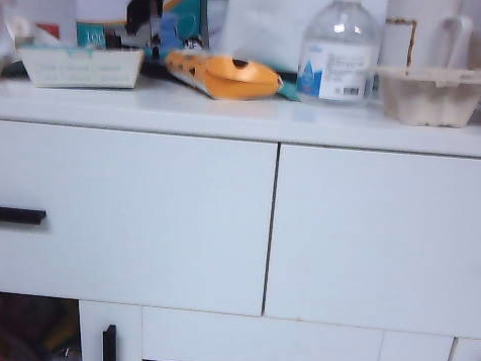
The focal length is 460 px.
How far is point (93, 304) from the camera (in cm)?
49.4
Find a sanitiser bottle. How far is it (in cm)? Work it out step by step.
Position in the image: (342, 41)
Edge pixels: (309, 26), (380, 38)
Apparent span = sqrt((380 - 309)^2 + (38 - 26)^2) = 72 px
Real span ≈ 7.7 cm
Distance = focal length * real span / apparent span = 460 * 7.7 / 72 = 49.2 cm
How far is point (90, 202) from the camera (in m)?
0.45
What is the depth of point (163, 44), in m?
0.80
